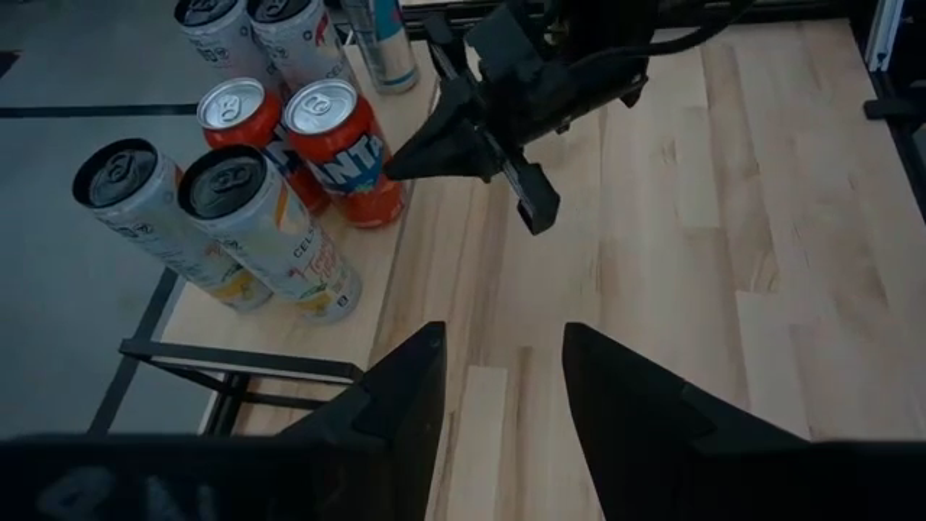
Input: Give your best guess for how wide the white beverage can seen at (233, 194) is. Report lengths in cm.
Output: 5.1
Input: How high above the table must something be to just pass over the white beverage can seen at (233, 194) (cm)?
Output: 30.1
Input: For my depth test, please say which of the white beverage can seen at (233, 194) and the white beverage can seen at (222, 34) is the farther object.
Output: white beverage can seen at (222, 34)
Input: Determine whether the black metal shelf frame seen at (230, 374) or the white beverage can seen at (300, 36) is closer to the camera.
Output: white beverage can
